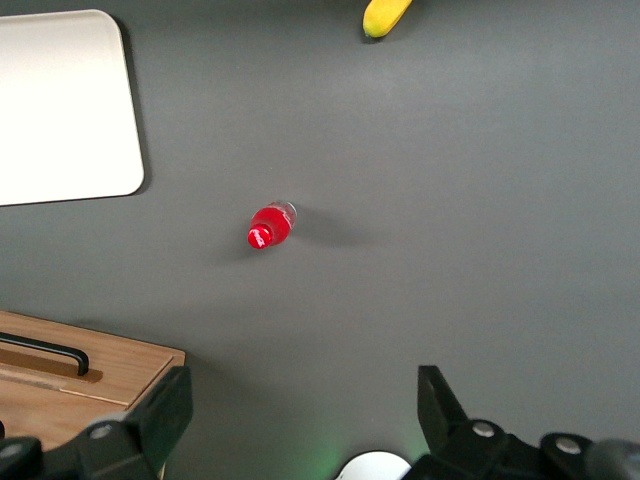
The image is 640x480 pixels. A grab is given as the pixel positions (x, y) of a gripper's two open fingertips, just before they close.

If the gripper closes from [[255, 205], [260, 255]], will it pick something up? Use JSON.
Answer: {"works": true}

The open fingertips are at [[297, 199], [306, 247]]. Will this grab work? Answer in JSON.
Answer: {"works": false, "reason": "misses"}

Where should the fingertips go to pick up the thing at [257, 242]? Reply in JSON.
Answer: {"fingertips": [[235, 229], [298, 230]]}

